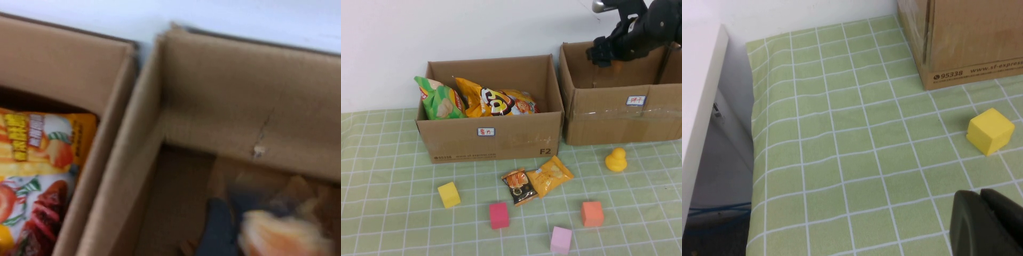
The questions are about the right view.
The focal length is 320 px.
| gripper opening for the yellow cube at (991, 131) (centimeters) | 5 |
| depth at the yellow cube at (991, 131) (centimeters) | 37 |
